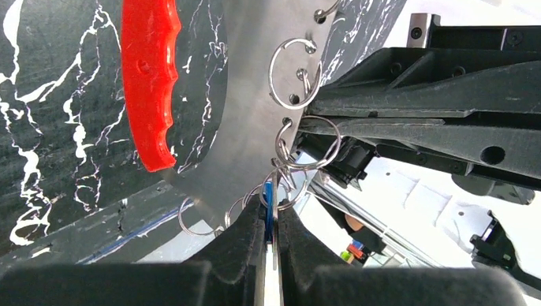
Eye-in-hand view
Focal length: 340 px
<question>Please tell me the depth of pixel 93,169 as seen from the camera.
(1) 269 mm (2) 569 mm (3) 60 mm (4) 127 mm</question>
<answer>(1) 269 mm</answer>
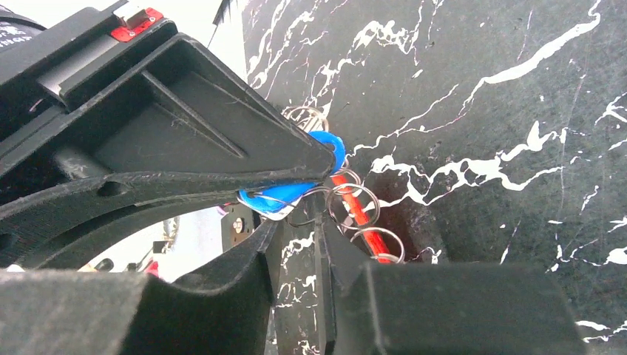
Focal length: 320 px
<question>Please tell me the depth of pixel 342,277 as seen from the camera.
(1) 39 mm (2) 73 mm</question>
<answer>(2) 73 mm</answer>
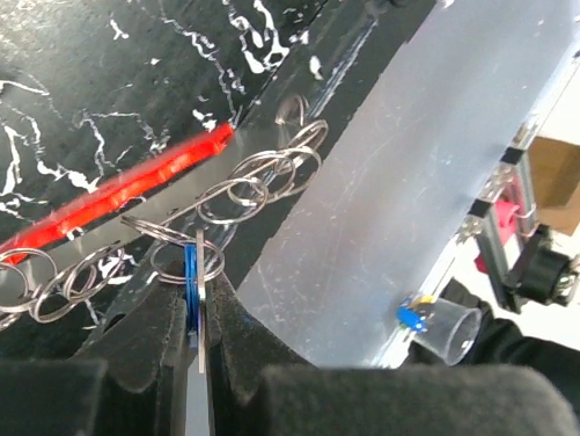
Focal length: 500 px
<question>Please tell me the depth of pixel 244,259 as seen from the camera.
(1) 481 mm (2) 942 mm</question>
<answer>(1) 481 mm</answer>
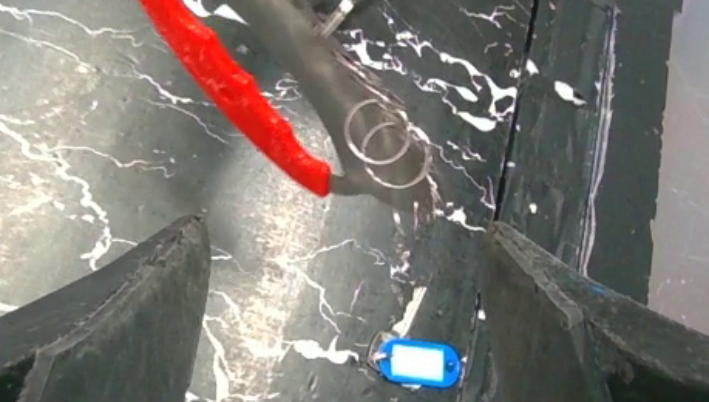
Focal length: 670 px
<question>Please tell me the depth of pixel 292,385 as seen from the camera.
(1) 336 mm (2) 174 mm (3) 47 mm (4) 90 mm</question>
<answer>(1) 336 mm</answer>
